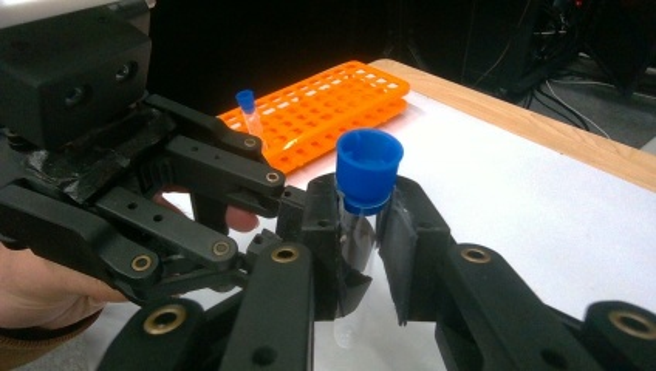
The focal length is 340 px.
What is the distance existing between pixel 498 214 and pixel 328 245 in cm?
30.6

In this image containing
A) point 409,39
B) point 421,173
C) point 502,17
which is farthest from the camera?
point 409,39

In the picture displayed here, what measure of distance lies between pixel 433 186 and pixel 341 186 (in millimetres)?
304

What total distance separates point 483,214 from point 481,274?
11.72 inches

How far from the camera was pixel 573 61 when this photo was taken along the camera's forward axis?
5.729 feet

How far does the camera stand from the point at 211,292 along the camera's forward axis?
0.986 feet

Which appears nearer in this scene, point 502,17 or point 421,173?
point 421,173

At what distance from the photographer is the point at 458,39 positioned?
56.15 inches

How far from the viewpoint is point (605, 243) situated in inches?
11.53

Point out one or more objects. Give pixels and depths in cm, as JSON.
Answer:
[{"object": "blue cap", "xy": [369, 170], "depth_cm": 7.6}]

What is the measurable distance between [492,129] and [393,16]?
49.82 inches

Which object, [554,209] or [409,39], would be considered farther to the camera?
[409,39]

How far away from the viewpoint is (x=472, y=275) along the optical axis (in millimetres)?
63

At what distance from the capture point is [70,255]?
10.6 centimetres

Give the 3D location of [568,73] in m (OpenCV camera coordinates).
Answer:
(1.246, -0.582, 1.714)

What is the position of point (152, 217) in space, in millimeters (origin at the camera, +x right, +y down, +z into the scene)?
(-56, 10, 108)

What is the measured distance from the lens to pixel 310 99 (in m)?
0.446

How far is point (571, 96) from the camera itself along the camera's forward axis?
1.587m
